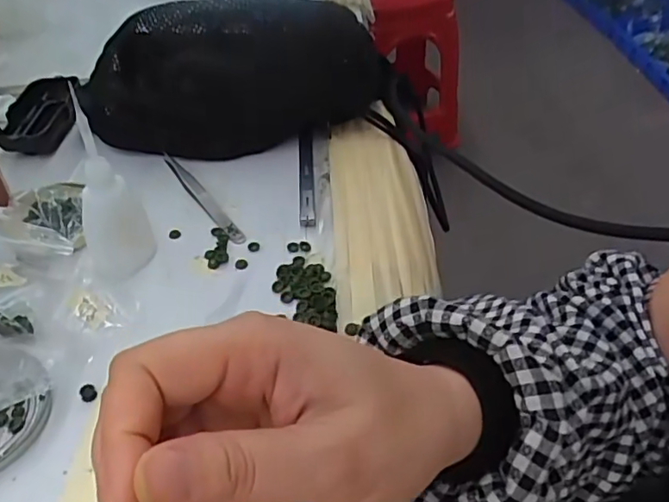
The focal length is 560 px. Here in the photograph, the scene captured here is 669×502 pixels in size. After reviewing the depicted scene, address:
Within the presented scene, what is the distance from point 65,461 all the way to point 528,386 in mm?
218

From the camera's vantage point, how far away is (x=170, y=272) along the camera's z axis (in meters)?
0.373

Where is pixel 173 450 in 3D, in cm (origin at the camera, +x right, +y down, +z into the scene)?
(-4.2, 5.2, 14.1)

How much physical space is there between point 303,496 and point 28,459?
187mm

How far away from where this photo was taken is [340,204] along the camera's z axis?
424 mm

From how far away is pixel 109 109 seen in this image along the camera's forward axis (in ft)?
1.476

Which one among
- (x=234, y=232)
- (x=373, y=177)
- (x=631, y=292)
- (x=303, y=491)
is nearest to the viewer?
(x=303, y=491)

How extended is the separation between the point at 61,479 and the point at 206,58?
1.035 feet

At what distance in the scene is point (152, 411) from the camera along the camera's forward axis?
0.495 feet

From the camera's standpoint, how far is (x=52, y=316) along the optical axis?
0.332 m

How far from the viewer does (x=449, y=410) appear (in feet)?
0.634

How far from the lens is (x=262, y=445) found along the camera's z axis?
0.153 metres

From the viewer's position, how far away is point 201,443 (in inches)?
5.79

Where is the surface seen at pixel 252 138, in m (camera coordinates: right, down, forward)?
(-0.069, -0.094, 0.465)

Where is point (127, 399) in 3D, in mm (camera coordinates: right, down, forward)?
(-57, 41, 148)

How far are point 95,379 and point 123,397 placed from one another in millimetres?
172

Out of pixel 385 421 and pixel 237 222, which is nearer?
pixel 385 421

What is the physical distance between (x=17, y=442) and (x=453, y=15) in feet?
5.653

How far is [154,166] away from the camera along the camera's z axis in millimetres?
461

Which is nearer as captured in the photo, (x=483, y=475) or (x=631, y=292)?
(x=483, y=475)

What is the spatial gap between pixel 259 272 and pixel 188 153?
0.509 feet

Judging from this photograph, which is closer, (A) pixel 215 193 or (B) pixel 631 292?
(B) pixel 631 292

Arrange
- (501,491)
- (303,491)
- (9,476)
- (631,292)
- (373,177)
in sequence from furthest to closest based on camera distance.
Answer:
(373,177) > (631,292) > (9,476) > (501,491) > (303,491)
